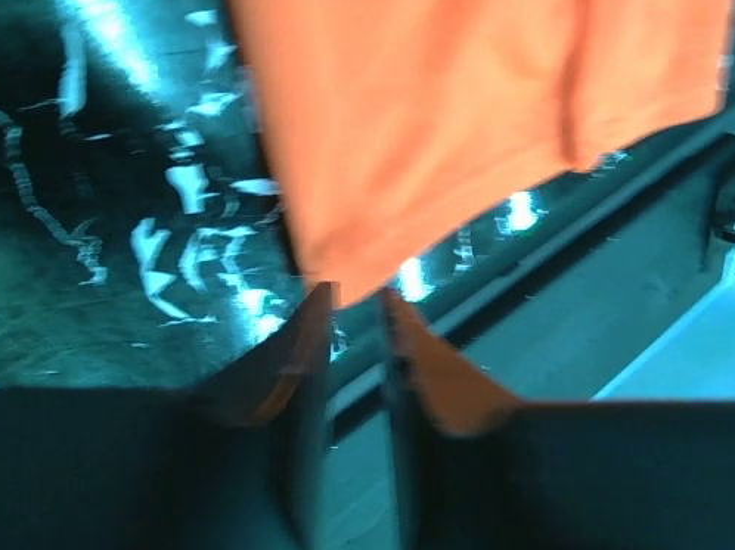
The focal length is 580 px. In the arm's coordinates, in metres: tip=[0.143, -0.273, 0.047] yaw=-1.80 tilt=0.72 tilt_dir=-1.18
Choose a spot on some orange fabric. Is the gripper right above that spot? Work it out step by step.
Orange fabric: pixel (461, 31)
Spot straight below the gripper: (289, 244)
Error right in the image ≈ 0.059 m
Error up in the image ≈ 0.058 m
Image right, in the arm's axes = (cos(yaw), sin(yaw)) = (cos(-1.80), sin(-1.80)) = (-0.227, -0.974)
Image up, in the arm's axes = (-sin(yaw), cos(yaw)) = (0.974, -0.227)
Move = error right × image right + error up × image up = 0.059 × (-0.227, -0.974) + 0.058 × (0.974, -0.227) = (0.043, -0.071) m
New position = tip + move = (0.143, -0.273) + (0.043, -0.071) = (0.186, -0.344) m
Distance to move = √(0.043² + (-0.071)²) = 0.083 m
Lined up (within 0.02 m)? 0.083 ≥ 0.02, so no
